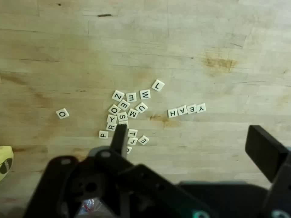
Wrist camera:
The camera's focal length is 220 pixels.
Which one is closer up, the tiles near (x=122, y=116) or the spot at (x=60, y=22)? Pretty sure it's the spot at (x=60, y=22).
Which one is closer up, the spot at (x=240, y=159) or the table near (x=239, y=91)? Pretty sure it's the table near (x=239, y=91).
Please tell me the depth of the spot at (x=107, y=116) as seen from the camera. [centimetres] Maybe 44.1 cm.
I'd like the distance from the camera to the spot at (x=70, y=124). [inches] 17.5 in, roughly.
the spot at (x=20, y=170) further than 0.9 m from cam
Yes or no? no
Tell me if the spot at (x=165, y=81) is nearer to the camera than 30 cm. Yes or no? no
